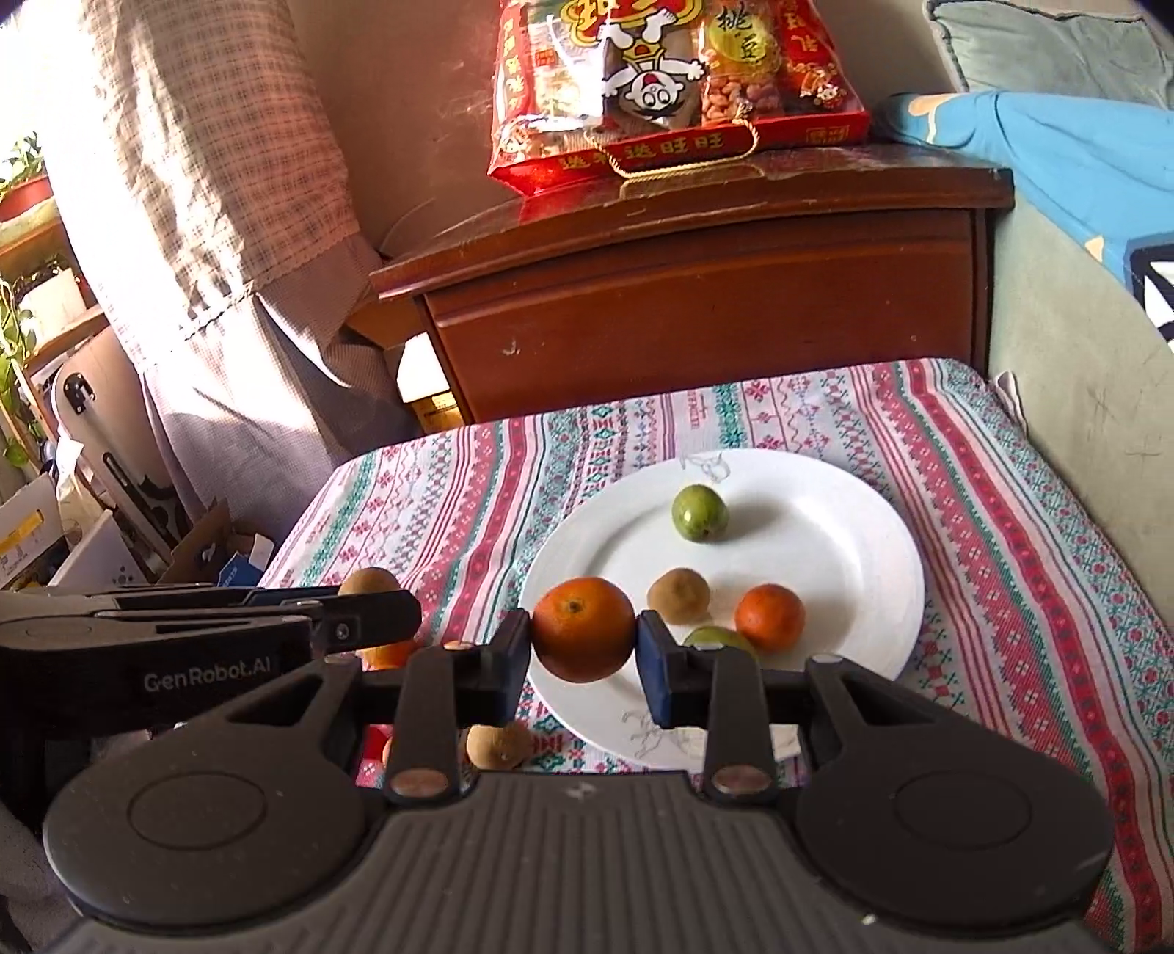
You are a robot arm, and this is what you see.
direction to move the orange at pixel [585, 624] to reach the white plate at pixel [808, 528], left or right: right
To bring the patterned cloth at pixel [1029, 634] to the horizontal middle of the image, push it to the left.
Taking the patterned cloth at pixel [1029, 634] as reference, the green fruit at pixel [698, 511] appears on the left side in the photo.
Pushing the patterned cloth at pixel [1029, 634] to the white plate at pixel [808, 528] moves it, in depth from the camera, farther
Relative to the patterned cloth at pixel [1029, 634], the green fruit at pixel [698, 511] in camera depth is farther.
Along the camera's depth axis, the orange at pixel [585, 624] relative to the green fruit at pixel [698, 511] is closer.
